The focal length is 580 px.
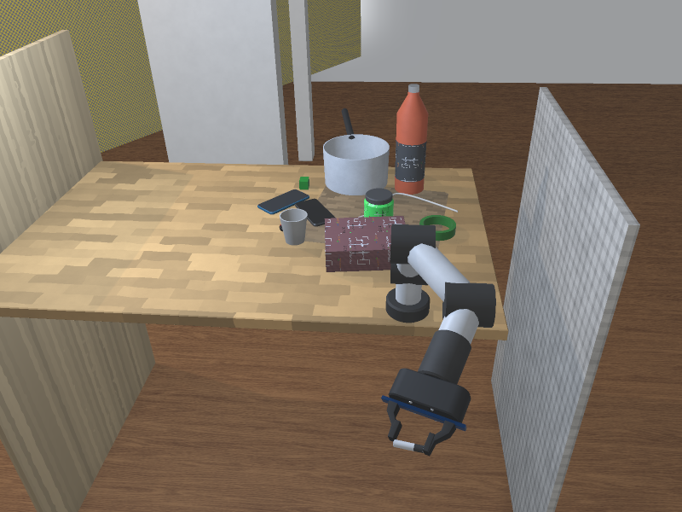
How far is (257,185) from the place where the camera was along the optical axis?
1796 mm

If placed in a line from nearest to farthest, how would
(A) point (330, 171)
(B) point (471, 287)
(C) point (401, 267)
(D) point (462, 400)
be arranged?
(D) point (462, 400) → (B) point (471, 287) → (C) point (401, 267) → (A) point (330, 171)

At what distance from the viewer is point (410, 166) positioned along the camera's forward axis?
1.675 meters

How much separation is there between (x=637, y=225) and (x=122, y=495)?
5.877 feet

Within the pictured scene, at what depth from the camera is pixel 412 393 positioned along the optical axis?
0.854m

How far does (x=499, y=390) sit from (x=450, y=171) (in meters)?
0.874

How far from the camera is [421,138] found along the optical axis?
5.369ft

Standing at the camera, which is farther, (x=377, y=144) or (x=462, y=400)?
(x=377, y=144)

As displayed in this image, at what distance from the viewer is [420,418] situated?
7.261ft

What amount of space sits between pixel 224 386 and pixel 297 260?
113.9 cm

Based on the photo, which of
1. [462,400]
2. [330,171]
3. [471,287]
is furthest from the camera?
[330,171]

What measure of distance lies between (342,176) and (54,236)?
808mm

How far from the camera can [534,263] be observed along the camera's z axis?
67.60 inches

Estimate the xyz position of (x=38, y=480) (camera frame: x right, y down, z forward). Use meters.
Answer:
(-0.881, 0.655, 1.690)

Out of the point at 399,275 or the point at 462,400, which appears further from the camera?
the point at 399,275

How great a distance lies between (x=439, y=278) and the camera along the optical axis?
965 mm

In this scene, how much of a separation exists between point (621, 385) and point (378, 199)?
1.495 metres

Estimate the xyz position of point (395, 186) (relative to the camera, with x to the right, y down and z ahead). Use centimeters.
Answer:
(16.5, -20.9, 174.1)

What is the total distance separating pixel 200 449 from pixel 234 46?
1.673 metres

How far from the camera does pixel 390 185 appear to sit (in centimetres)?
177.7

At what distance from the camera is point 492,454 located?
2.069 metres

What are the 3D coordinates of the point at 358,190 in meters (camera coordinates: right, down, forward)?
(0.052, -0.193, 1.716)
